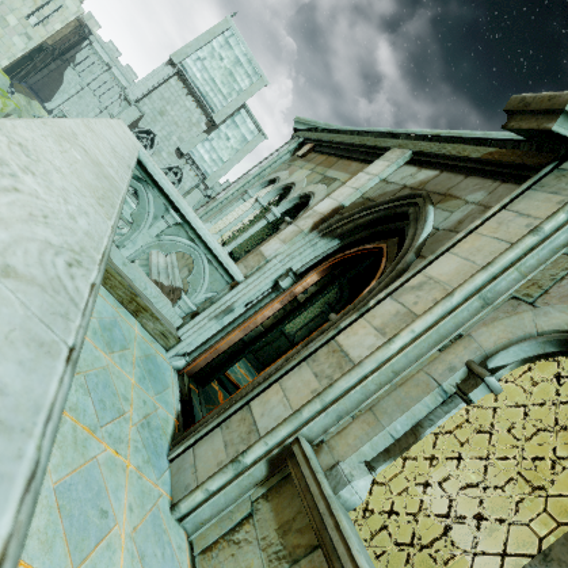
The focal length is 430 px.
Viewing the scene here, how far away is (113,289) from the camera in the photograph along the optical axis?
4830 mm

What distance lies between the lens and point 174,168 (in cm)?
3246

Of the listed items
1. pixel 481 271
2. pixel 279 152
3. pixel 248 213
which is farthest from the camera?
pixel 279 152

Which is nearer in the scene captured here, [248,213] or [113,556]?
[113,556]

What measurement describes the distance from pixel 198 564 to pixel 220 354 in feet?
8.09

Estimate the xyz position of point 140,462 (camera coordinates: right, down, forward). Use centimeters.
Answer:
(-103, 127, 314)

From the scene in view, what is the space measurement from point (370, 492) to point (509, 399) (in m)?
1.01

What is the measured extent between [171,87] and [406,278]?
31.7 m

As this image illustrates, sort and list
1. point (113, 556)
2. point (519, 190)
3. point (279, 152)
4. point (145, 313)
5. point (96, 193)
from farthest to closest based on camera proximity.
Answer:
1. point (279, 152)
2. point (145, 313)
3. point (519, 190)
4. point (113, 556)
5. point (96, 193)

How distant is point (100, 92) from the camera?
60.3 meters

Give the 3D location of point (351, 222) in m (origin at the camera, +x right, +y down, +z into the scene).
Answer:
(0.80, -0.73, 5.12)

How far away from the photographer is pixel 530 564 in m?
1.98

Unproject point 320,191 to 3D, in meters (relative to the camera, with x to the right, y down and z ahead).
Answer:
(0.56, -1.44, 6.68)

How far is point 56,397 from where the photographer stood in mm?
447

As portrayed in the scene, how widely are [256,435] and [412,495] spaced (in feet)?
47.7

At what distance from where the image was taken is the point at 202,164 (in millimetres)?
32631

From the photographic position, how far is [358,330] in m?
3.46

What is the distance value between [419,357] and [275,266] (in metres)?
2.56

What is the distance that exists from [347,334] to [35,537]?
2342 mm

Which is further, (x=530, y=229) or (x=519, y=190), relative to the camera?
(x=519, y=190)

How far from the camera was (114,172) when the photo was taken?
176 centimetres

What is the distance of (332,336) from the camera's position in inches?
140
